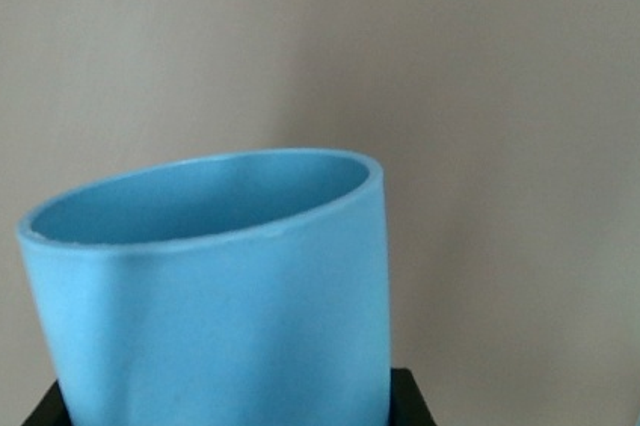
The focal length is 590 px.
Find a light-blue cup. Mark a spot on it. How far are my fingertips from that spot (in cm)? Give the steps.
Where the fingertips would meet: pixel (241, 386), depth ≈ 16.4 cm
Light-blue cup: pixel (210, 290), depth ≈ 9.4 cm
Ahead = object depth − fingertip depth = 9.4 − 16.4 = -7.0 cm
Right of the fingertips ≈ 0.0 cm
Down from the fingertips ≈ -4.2 cm
Total distance = √(ahead² + right² + down²) = √((-7.0)² + 0.0² + (-4.2)²) = 8.2 cm
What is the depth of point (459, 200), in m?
0.51
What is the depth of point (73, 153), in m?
0.47
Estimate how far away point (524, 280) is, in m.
0.52
